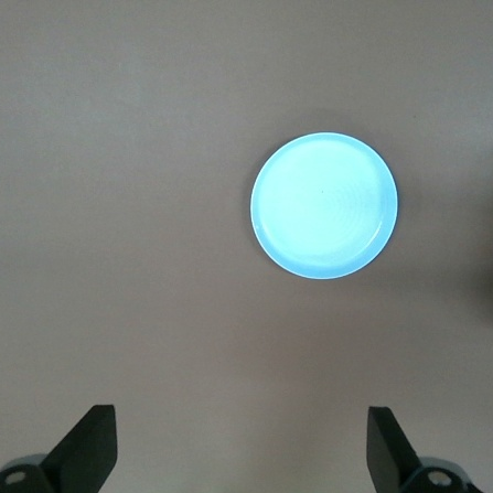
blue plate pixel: (x=323, y=205)
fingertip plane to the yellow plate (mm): not in frame
